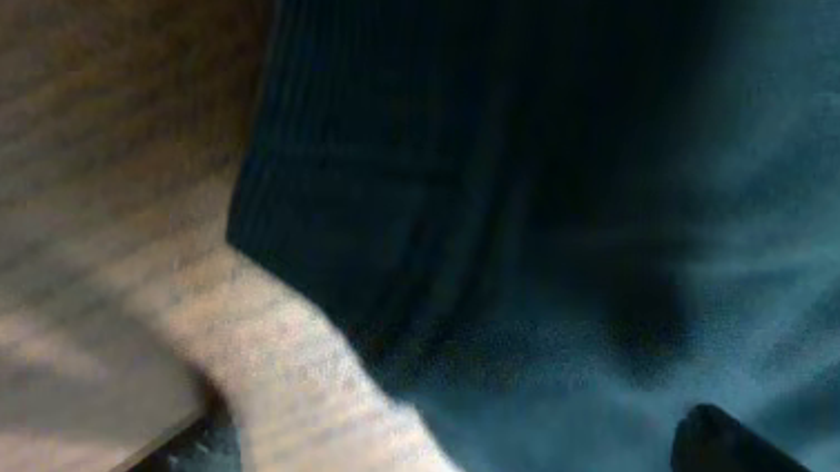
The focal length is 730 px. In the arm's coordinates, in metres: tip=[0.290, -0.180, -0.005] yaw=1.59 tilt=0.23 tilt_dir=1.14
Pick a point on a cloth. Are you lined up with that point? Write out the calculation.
Cloth: pixel (709, 141)
Going straight down, the gripper lands at: (447, 422)
Gap right in the picture ≈ 0.030 m
Gap up in the picture ≈ 0.041 m
Picture right, in the arm's axes = (cos(yaw), sin(yaw)) = (cos(1.59), sin(1.59)) = (-0.019, 1.000)
Picture up, in the arm's axes = (-sin(yaw), cos(yaw)) = (-1.000, -0.019)
Move = gap right × picture right + gap up × picture up = 0.030 × (-0.019, 1.000) + 0.041 × (-1.000, -0.019) = (-0.042, 0.029) m
New position = tip + move = (0.290, -0.180) + (-0.042, 0.029) = (0.248, -0.151) m
Length of the move = √((-0.042)² + 0.029²) = 0.051 m
Lined up (within 0.02 m)? 0.051 ≥ 0.02, so no
